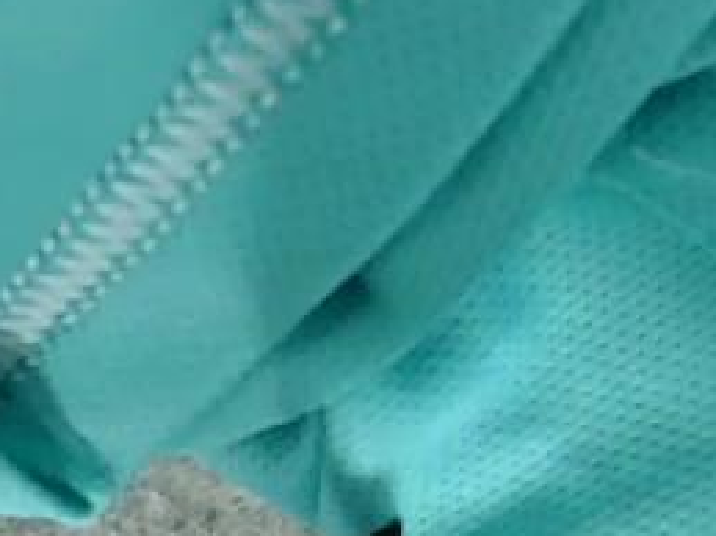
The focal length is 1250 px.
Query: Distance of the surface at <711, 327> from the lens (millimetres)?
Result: approx. 111 millimetres
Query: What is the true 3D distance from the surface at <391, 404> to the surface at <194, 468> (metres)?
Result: approx. 0.02 metres
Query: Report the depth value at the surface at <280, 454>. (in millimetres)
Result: approx. 125 millimetres
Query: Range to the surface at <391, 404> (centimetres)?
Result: approx. 12 centimetres
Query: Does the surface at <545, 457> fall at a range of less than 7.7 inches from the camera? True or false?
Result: true
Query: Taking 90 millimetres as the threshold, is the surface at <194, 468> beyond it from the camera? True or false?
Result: true
